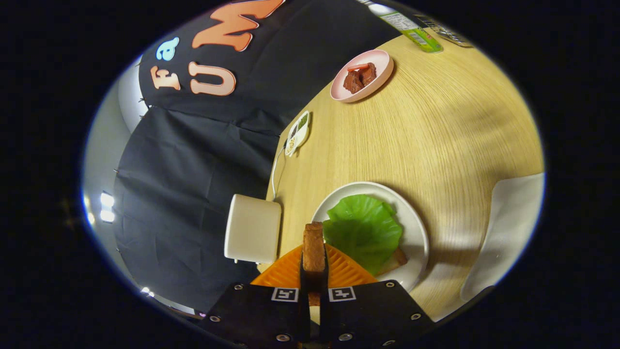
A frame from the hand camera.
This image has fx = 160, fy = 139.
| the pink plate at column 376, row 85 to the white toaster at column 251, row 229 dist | 47.5 centimetres |
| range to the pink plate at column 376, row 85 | 22.4 centimetres |
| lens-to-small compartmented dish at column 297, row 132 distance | 51.8 centimetres |
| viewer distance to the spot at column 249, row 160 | 103.0 centimetres |
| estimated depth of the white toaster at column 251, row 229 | 38.6 centimetres |
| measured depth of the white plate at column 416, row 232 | 12.5 centimetres |
